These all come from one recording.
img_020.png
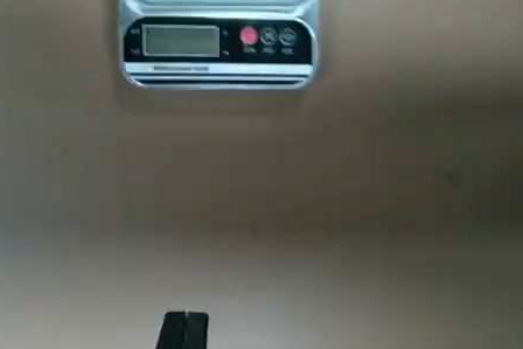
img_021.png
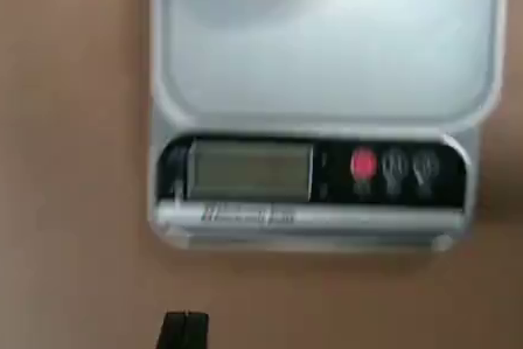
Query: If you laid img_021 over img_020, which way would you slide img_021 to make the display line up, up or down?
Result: Up.
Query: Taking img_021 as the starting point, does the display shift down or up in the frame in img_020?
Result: Up.
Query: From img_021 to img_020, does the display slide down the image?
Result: No.
